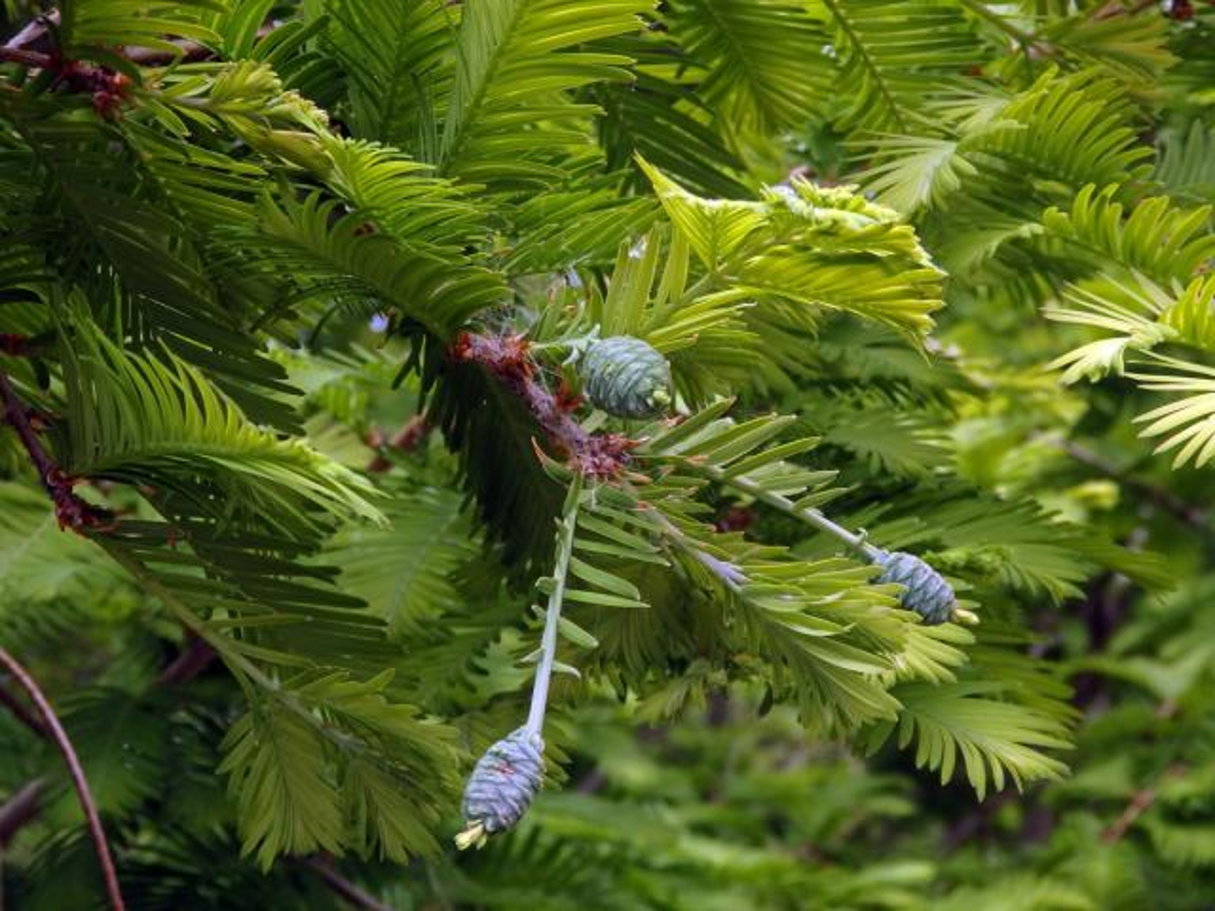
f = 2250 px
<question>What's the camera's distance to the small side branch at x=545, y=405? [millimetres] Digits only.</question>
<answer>435</answer>
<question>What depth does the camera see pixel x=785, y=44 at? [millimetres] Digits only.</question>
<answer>545</answer>
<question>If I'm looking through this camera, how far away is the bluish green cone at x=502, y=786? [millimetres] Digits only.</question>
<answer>371</answer>
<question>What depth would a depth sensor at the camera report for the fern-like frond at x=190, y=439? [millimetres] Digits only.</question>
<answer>411</answer>
